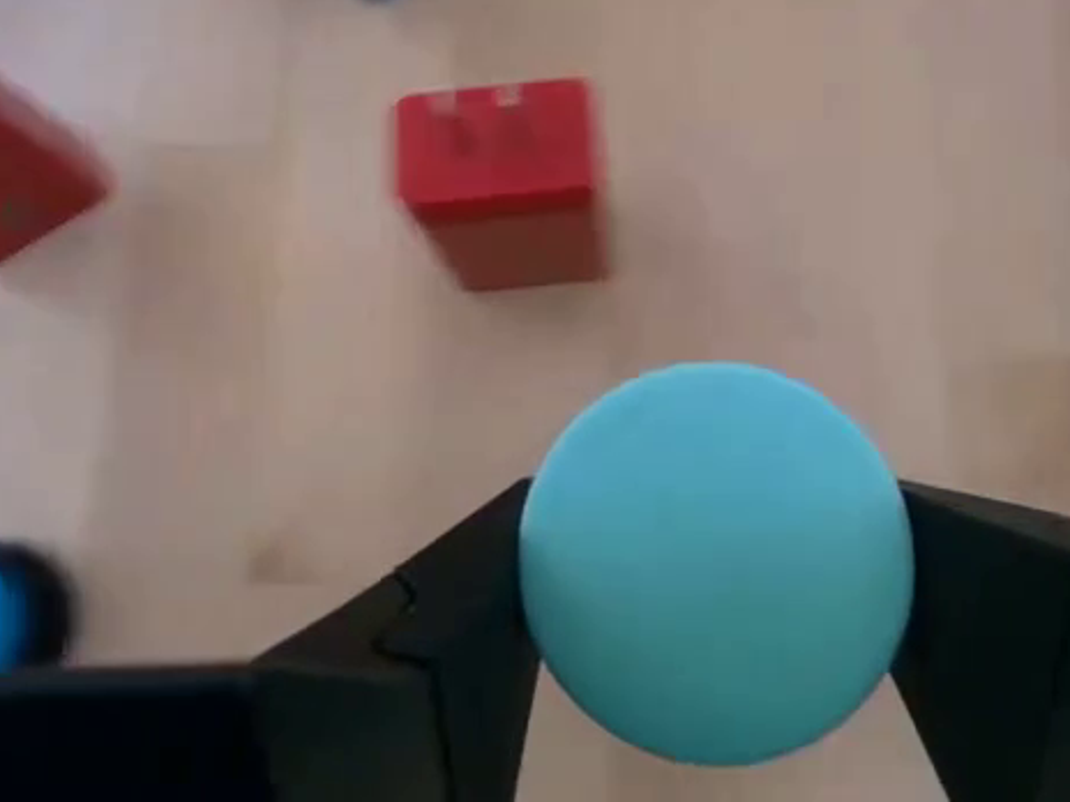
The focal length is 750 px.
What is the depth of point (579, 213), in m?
0.170
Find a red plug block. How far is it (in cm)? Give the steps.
Position in the image: (496, 169)
Edge pixels: (398, 197), (597, 177)
Span in pixels = √((597 − 398)² + (197 − 177)²) = 200 px
True span ≈ 4.3 cm
Distance from the camera = focal length × true span ÷ span in pixels = 750 × 4.3 ÷ 200 = 16.1 cm
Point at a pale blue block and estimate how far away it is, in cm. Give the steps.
Position in the image: (718, 563)
Edge pixels: (522, 564), (912, 564)
Span in pixels = 912 − 522 = 390 px
True span ≈ 4.3 cm
Distance from the camera = focal length × true span ÷ span in pixels = 750 × 4.3 ÷ 390 = 8.3 cm
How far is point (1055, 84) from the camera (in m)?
0.221
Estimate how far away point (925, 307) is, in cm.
20.6
